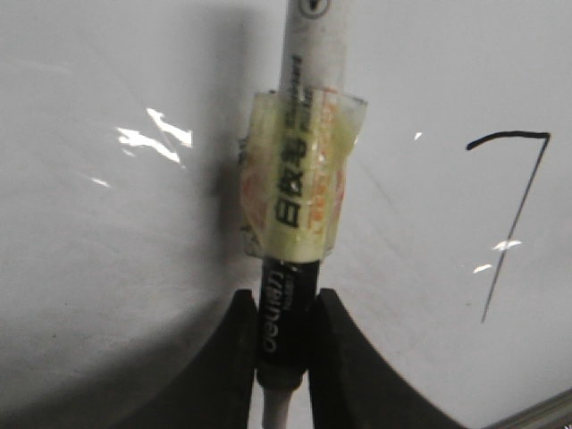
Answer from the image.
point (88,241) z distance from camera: 11.0 cm
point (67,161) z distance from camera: 10.5 cm
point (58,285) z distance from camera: 10.9 cm
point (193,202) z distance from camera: 12.0 cm
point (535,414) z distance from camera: 23.1 cm
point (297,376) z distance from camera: 10.1 cm
